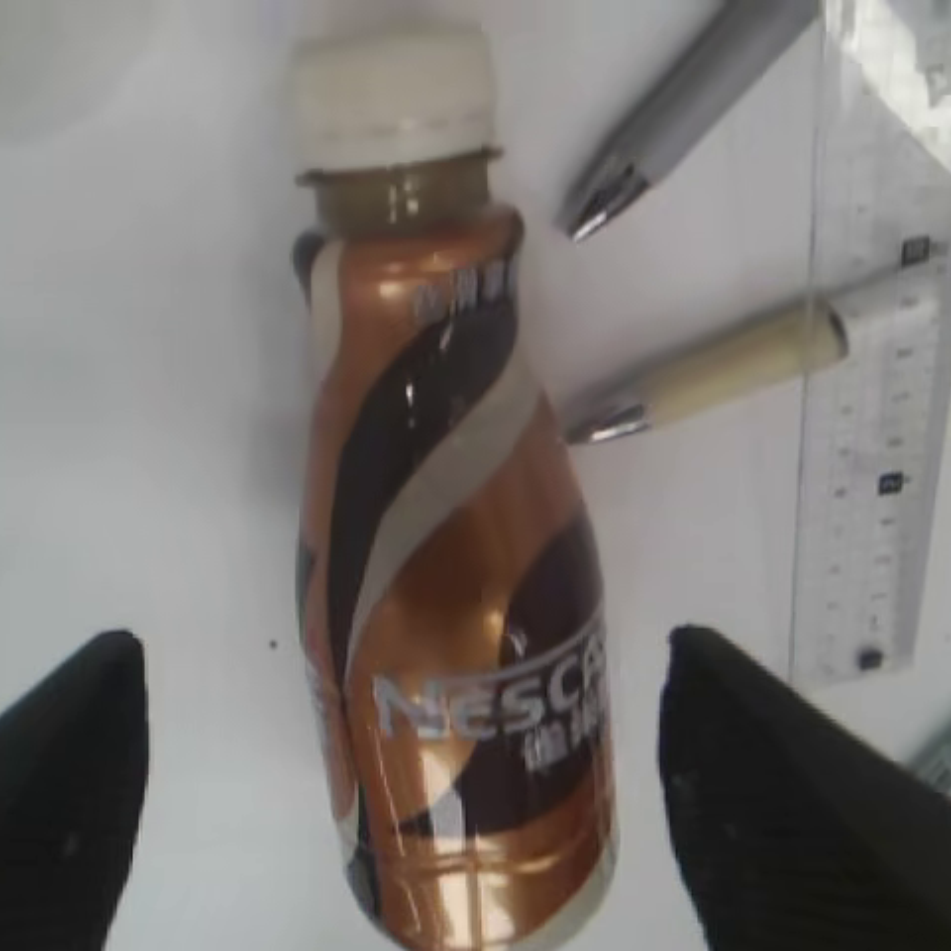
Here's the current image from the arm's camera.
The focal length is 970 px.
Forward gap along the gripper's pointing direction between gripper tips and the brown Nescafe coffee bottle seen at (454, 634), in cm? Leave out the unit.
3.5
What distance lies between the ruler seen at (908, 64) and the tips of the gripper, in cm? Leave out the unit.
14.2
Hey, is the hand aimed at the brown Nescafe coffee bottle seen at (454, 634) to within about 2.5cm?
yep
